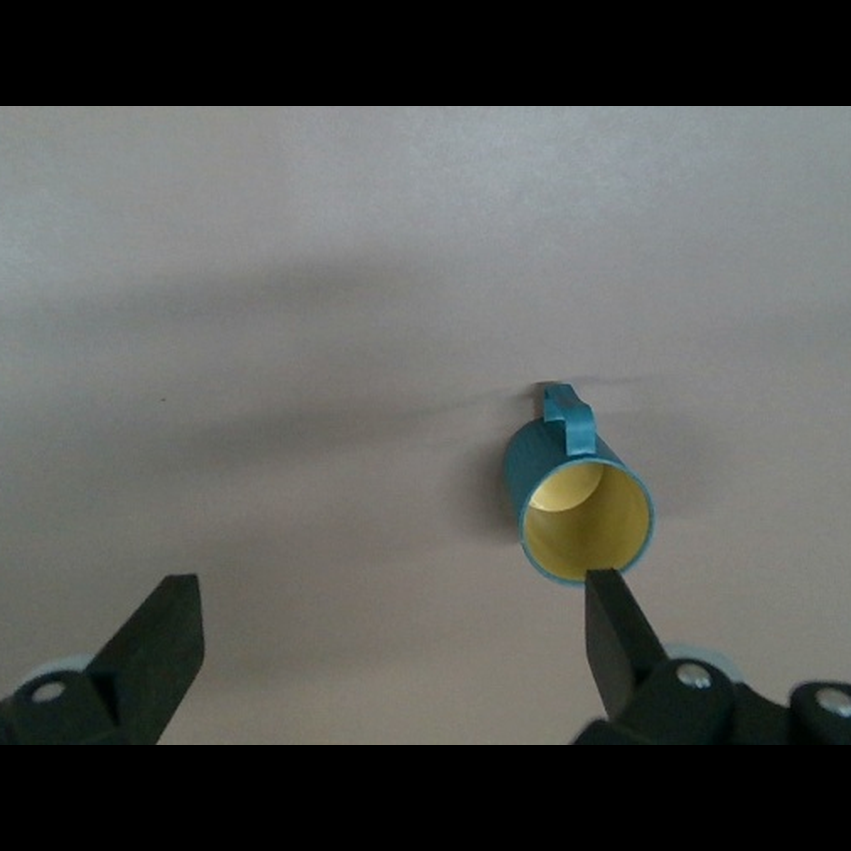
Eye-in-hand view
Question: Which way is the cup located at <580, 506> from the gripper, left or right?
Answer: right

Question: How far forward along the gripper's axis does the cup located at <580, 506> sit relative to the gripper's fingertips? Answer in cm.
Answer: 30.2 centimetres

